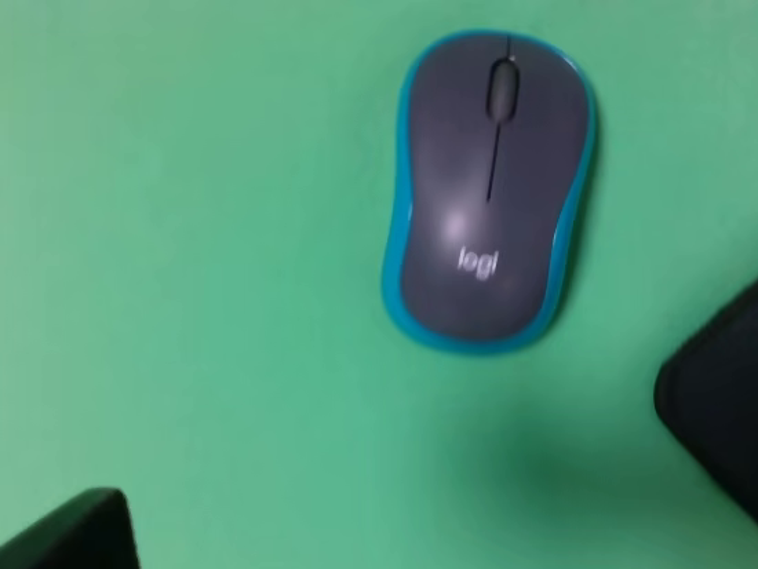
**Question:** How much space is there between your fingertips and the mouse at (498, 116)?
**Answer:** approx. 15.0 centimetres

